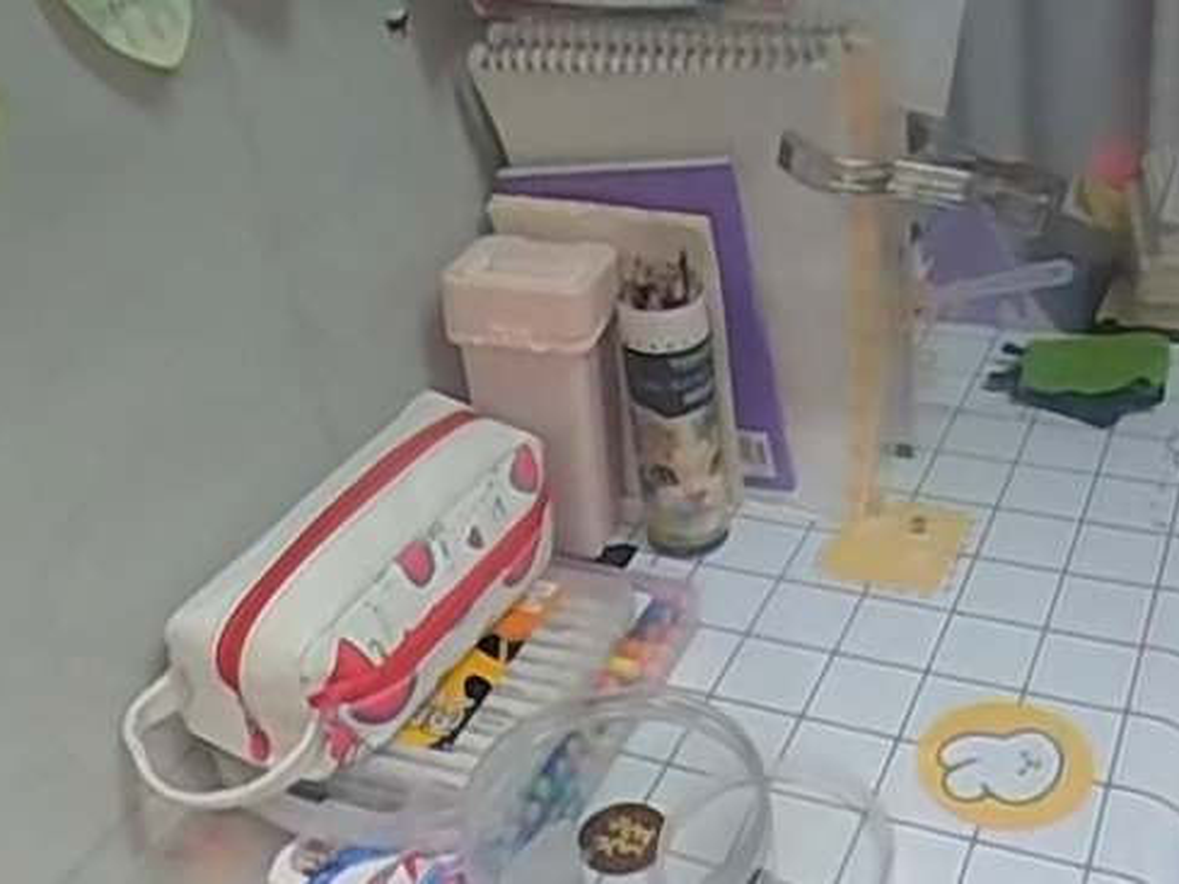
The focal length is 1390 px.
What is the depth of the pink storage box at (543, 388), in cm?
76.6
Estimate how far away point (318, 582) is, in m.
0.573
